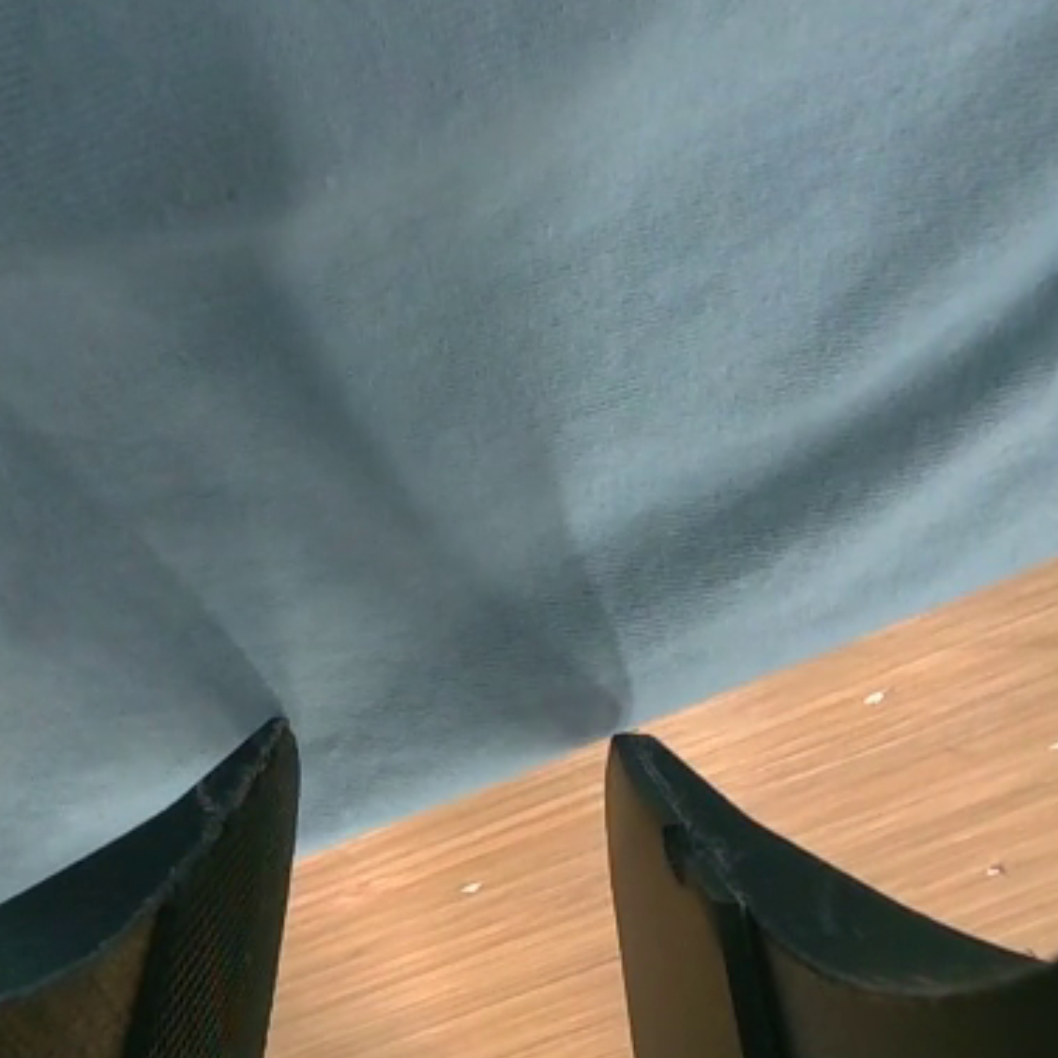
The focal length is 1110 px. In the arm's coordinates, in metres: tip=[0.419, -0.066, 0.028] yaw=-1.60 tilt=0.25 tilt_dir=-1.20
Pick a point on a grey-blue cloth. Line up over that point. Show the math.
Grey-blue cloth: at (454, 347)
Spot straight below the gripper: (445, 697)
Error right in the picture ≈ 0.001 m
Error up in the picture ≈ 0.056 m
Picture right, in the arm's axes = (cos(yaw), sin(yaw)) = (cos(-1.60), sin(-1.60)) = (-0.029, -1.000)
Picture up, in the arm's axes = (-sin(yaw), cos(yaw)) = (1.000, -0.029)
Move = error right × picture right + error up × picture up = 0.001 × (-0.029, -1.000) + 0.056 × (1.000, -0.029) = (0.056, -0.003) m
Goal = tip + move = (0.419, -0.066) + (0.056, -0.003) = (0.475, -0.069) m
Distance to move = √(0.056² + (-0.003)²) = 0.056 m
Lined up before moving (within 0.02 m)? 0.056 ≥ 0.02, so no
